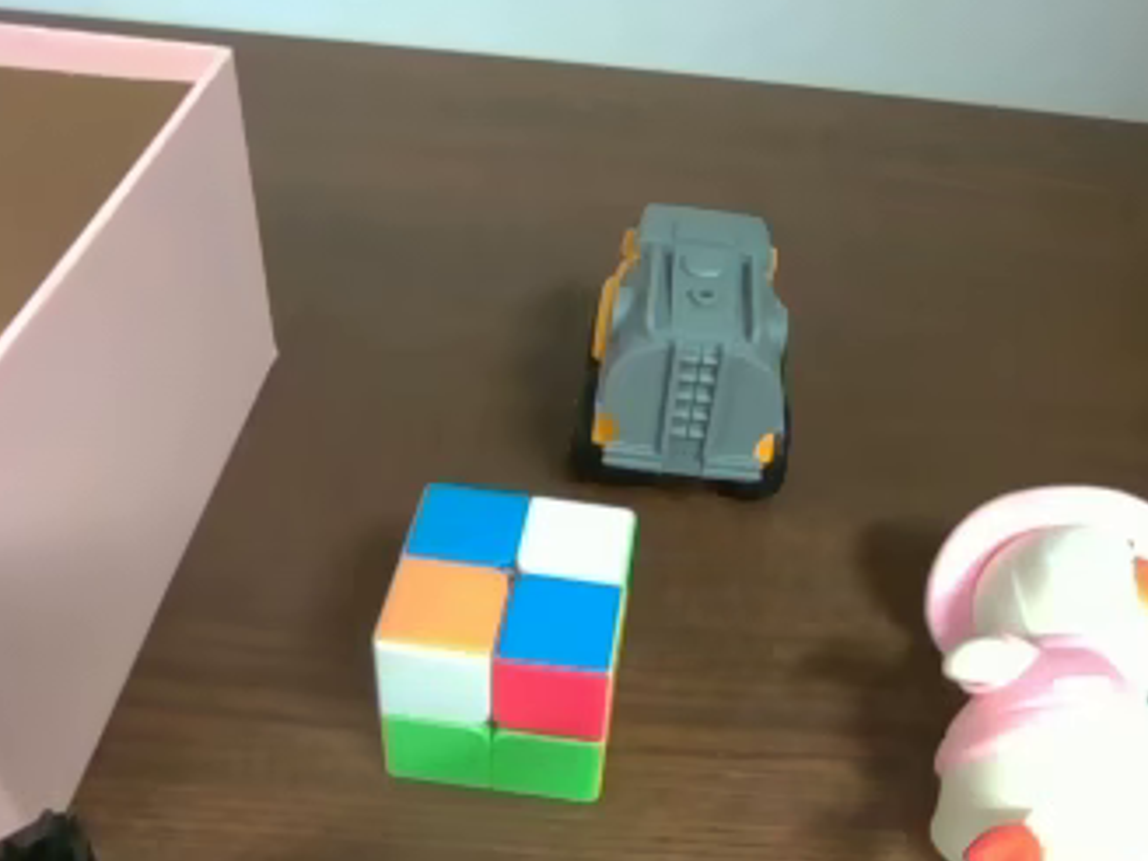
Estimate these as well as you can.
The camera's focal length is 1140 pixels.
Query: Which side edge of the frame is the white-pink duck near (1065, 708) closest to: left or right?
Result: right
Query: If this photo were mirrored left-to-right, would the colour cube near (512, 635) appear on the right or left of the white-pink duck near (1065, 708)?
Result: right
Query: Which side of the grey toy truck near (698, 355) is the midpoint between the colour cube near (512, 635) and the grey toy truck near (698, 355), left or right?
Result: left
